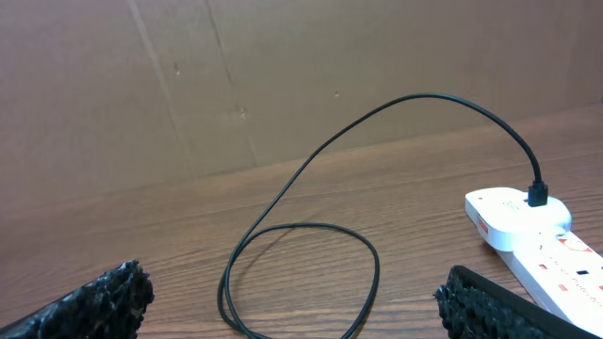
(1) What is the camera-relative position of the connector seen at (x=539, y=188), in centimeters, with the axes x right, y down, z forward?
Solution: (21.2, 1.8, 26.7)
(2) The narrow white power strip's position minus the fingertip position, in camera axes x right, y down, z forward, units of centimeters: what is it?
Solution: (21.7, 4.6, 16.3)
